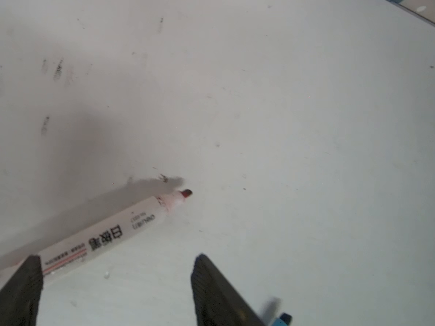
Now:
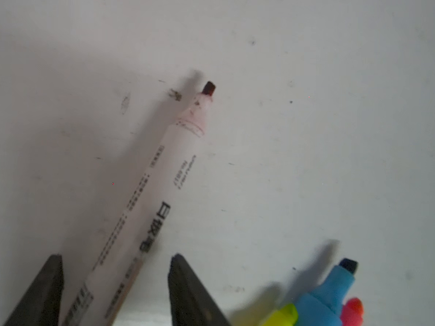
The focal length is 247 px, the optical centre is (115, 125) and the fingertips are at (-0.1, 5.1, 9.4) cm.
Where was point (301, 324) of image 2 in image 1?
out of view
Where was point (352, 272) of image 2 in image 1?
[288, 324]
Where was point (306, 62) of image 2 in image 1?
[255, 161]
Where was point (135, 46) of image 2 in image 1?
[138, 144]
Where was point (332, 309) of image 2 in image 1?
out of view
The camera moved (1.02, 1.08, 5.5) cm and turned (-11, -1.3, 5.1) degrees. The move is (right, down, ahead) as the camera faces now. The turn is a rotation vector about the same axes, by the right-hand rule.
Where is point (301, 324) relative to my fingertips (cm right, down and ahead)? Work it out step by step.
Same point in image 1: out of view, so can't triangulate
Depth by eye ≈ 10.6 cm
Right of the camera ≈ 8.0 cm
Down from the camera ≈ 8.0 cm
Offset = (right, down, depth) − fingertips = (8.0, 8.0, 10.6) − (-0.1, 5.1, 9.4) = (8.1, 2.9, 1.2) cm
Would closing now pinch that exact spot? no
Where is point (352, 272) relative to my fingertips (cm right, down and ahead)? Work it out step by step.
Same point in image 1: (288, 324)
Lens distortion: small
With the camera's turn undone = (288, 324) rotated by (11, 1.3, -5.1) degrees = (289, 244)
Disparity in x = 289 − 352 = -63 px
Pixels from centre = 289 − 115 = 174 px
Depth = (focal length × move right − pixels from centre × move ahead) / disparity = (247 × 1.02 − 174 × 5.5) / (-63) = (251.94 − 957) / (-63) = -705.06 / (-63) = 11.2 cm
Right of the camera ≈ 10.8 cm
Down from the camera ≈ 6.2 cm
Offset = (right, down, depth) − fingertips = (10.8, 6.2, 11.2) − (-0.1, 5.1, 9.4) = (10.9, 1.1, 1.8) cm
Would closing now pinch that exact spot? no
